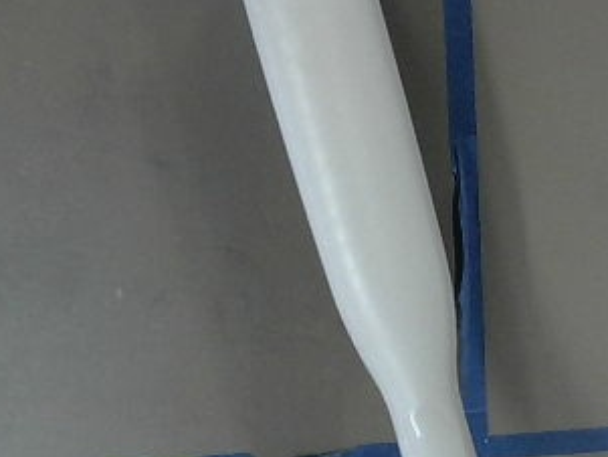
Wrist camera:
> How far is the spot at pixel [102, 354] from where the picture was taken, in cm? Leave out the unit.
34.9
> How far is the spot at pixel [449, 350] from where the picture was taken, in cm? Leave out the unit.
29.1
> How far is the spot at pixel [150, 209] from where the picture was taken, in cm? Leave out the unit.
34.1
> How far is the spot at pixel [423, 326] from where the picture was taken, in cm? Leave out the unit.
29.0
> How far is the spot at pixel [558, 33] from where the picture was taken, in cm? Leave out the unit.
32.8
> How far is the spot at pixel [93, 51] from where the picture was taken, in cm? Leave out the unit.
33.4
